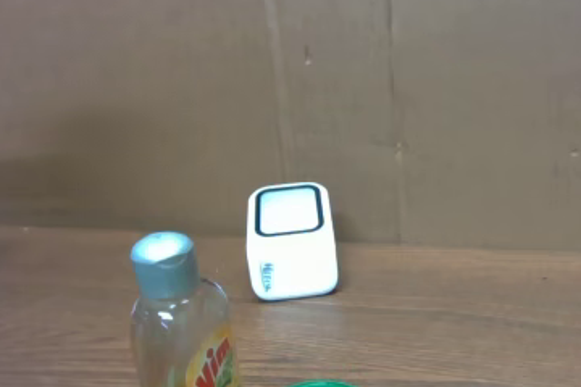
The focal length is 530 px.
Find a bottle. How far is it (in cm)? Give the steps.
Pixel: (183, 344)
Endpoints: (139, 378), (234, 361)
Size in the image = sqrt((234 - 139)^2 + (378 - 361)^2) = 97 px
Actual size: about 5.1 cm
Depth = focal length * actual size / size in the image = 530 * 5.1 / 97 = 27.9 cm
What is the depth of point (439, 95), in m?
0.568
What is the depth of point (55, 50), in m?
0.708
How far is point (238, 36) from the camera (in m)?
0.614
